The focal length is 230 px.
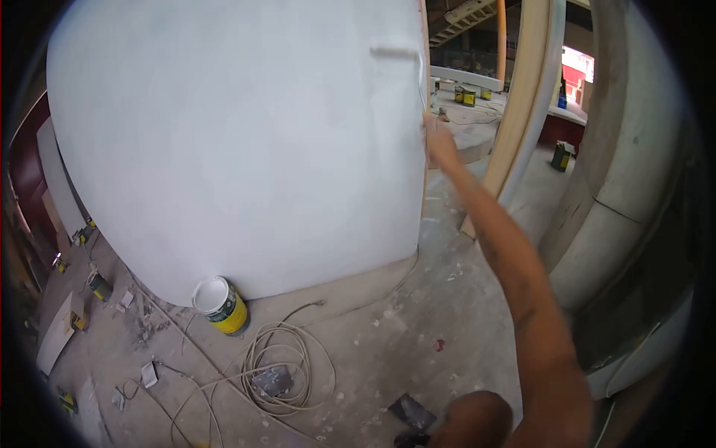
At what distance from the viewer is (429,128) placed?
0.442 m

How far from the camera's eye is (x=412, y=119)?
558 mm

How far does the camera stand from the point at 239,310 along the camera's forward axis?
700 mm

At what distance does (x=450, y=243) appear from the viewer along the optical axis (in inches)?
37.90

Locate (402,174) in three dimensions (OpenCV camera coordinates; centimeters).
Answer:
(14.7, -12.1, 68.1)

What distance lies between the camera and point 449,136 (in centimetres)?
43.3

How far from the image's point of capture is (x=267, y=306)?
0.817 meters

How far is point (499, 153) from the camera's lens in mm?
666

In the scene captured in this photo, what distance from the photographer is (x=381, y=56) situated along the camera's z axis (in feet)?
1.392

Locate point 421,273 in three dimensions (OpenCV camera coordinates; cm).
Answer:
(26.9, 23.6, 86.9)

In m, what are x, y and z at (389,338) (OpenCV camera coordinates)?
(0.119, 0.426, 0.696)

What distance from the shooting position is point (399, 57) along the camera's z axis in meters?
0.433
